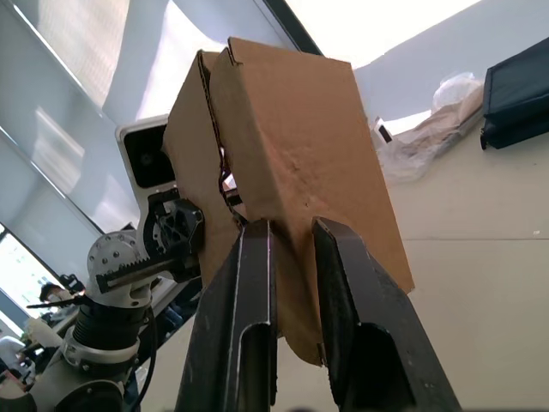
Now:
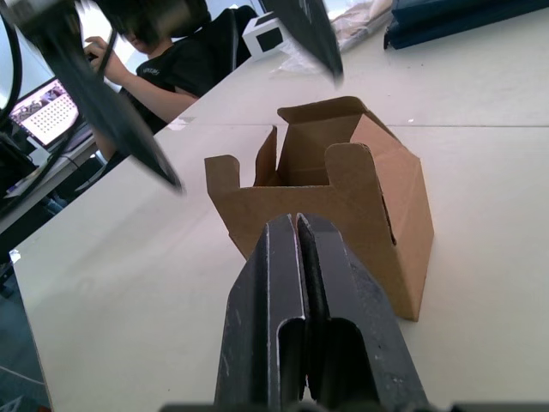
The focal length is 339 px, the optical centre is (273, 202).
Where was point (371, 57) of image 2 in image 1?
[470, 159]
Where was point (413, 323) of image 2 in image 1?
out of view
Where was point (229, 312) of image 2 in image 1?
on the gripper
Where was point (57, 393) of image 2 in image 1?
out of view
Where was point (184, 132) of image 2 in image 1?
hidden
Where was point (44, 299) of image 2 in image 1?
out of view
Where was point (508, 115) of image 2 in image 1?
out of view
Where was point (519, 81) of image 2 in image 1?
out of view
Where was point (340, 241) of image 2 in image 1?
on the gripper
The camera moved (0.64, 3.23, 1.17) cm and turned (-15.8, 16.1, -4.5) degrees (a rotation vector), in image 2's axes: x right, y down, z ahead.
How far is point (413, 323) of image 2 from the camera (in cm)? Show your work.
Same point in image 1: out of view, so can't triangulate
Estimated depth ≈ 18.4 cm
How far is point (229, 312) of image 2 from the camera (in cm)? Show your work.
Same point in image 1: it moves with the camera, so can't triangulate
Estimated depth ≈ 6.7 cm
